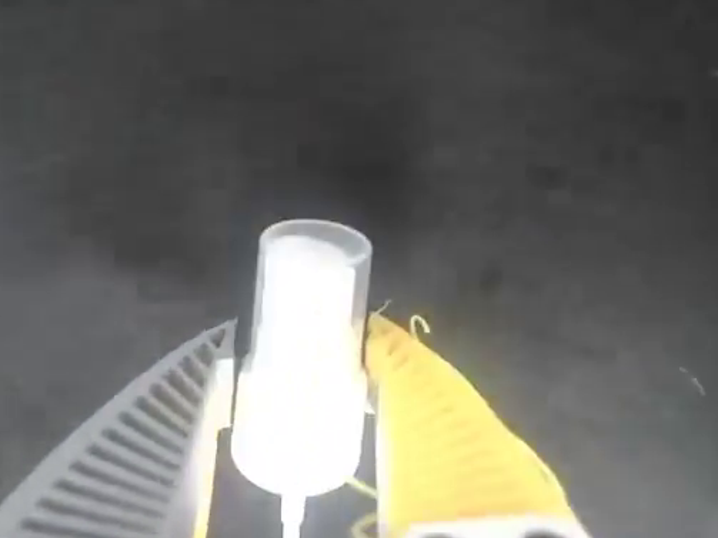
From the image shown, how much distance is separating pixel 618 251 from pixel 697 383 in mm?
43

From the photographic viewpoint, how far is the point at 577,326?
0.148 m

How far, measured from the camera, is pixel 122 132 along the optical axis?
0.117 meters

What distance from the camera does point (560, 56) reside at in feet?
0.397

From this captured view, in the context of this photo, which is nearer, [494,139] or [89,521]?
[89,521]

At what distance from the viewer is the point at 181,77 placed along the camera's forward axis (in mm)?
115

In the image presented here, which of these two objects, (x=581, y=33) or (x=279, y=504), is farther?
(x=279, y=504)

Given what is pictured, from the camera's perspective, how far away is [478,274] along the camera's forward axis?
14.0 centimetres

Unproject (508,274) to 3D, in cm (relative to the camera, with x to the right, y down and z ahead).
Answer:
(3.2, 0.1, 14.1)

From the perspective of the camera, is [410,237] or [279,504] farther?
[279,504]

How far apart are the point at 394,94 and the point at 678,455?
11.8 cm

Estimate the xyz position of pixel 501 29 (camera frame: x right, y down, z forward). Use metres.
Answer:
(0.026, -0.043, 0.118)

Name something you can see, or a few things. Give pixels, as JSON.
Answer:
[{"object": "clear cap", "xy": [311, 266]}]

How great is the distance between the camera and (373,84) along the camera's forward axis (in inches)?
4.70

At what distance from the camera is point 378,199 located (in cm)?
13.0

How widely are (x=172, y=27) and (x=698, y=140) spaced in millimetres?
103

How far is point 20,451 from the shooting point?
14.8 centimetres

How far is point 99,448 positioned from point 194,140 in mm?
57
